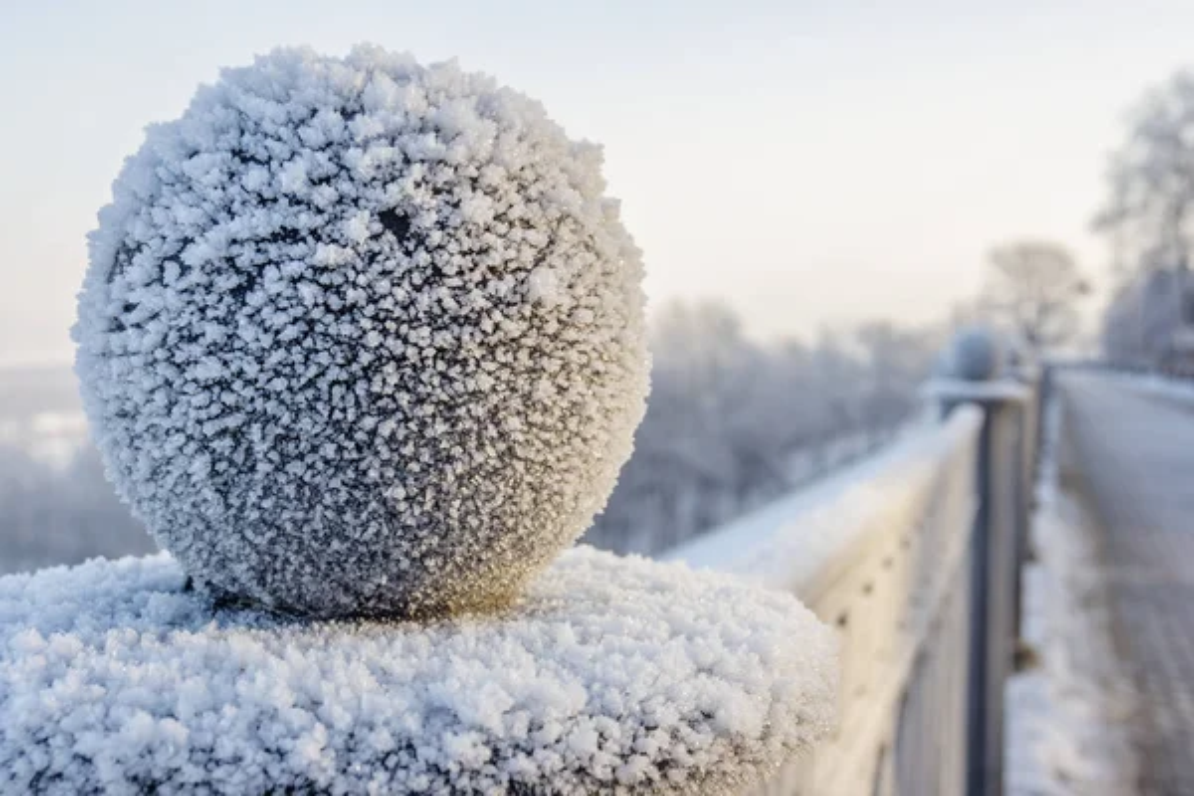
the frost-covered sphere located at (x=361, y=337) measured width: 15.0 centimeters
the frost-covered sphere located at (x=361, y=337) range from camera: 41.8 centimeters
